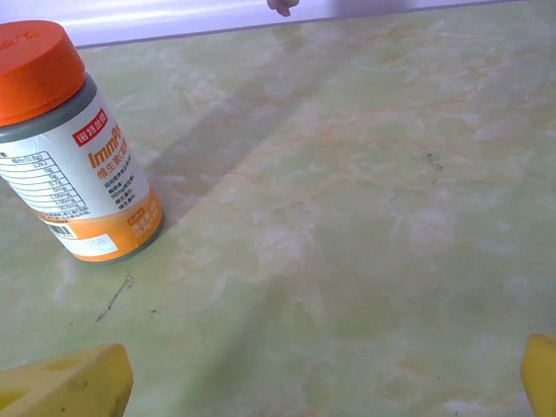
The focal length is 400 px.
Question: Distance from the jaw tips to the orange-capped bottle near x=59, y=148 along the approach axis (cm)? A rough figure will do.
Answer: about 8 cm

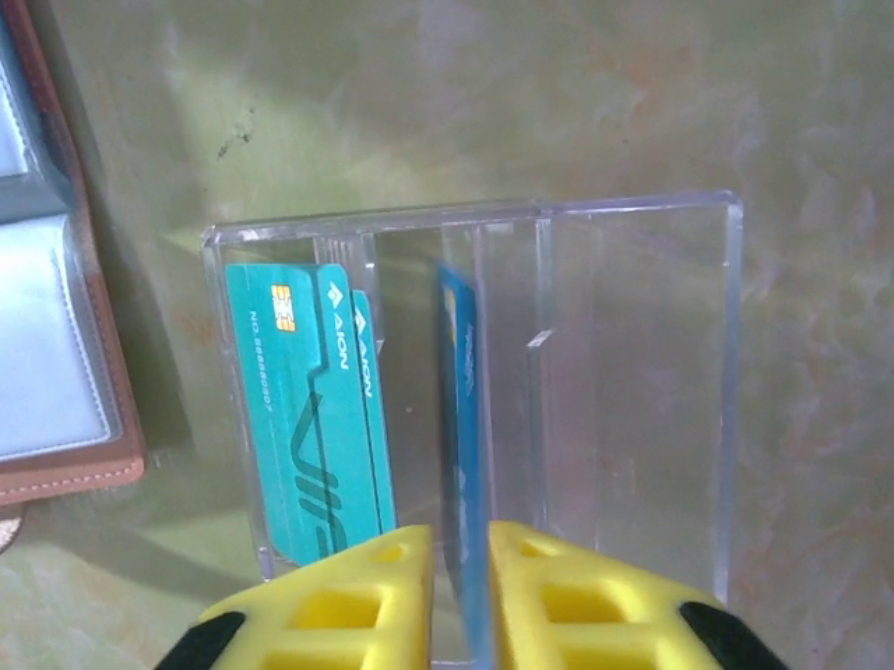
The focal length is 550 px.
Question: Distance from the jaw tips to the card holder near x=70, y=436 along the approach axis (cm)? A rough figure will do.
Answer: about 5 cm

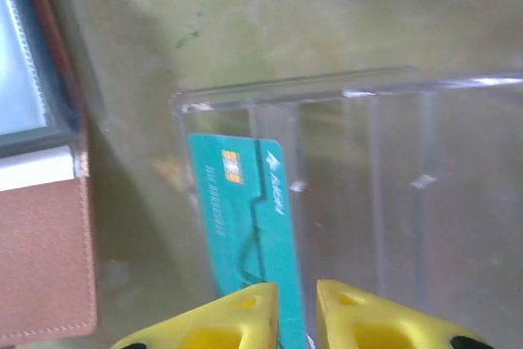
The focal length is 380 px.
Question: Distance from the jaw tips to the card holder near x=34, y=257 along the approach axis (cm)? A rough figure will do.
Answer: about 5 cm

